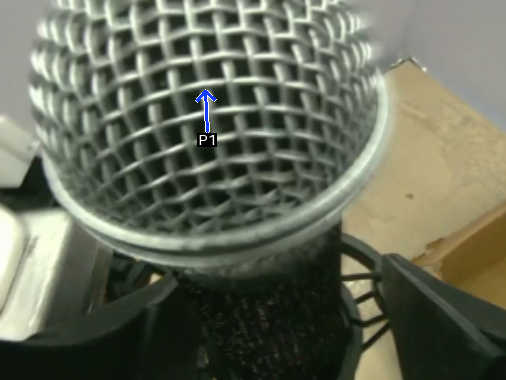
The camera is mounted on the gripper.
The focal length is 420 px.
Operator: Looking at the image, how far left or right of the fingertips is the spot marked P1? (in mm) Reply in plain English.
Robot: I'd say 17 mm left.
